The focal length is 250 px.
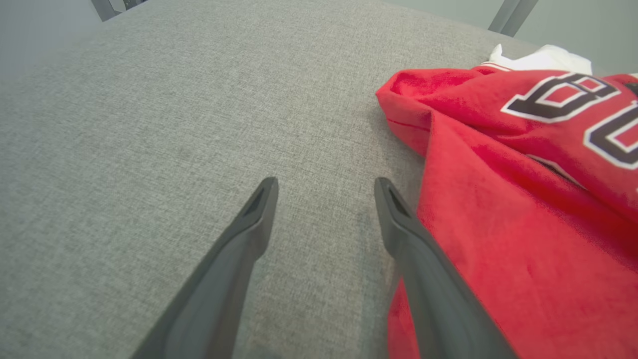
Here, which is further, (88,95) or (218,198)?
(88,95)

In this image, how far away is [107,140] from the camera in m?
0.132

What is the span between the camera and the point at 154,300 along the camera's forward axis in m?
0.095

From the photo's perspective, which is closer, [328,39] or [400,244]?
[400,244]

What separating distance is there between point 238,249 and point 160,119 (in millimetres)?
113

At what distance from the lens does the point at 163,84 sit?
160mm

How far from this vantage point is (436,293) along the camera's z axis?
6.1 cm

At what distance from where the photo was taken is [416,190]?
12.9 cm

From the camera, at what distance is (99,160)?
0.410ft

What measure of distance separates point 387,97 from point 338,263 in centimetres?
9.7

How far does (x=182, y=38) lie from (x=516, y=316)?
276 millimetres

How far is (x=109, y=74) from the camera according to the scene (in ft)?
0.539

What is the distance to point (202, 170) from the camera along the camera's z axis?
126mm

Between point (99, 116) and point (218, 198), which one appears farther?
point (99, 116)

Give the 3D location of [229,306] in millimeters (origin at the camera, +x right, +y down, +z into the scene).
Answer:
(-24, 36, 64)

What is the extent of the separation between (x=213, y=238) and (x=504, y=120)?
161 millimetres

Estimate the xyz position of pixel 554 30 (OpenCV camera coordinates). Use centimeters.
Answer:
(54.0, -32.3, 51.8)
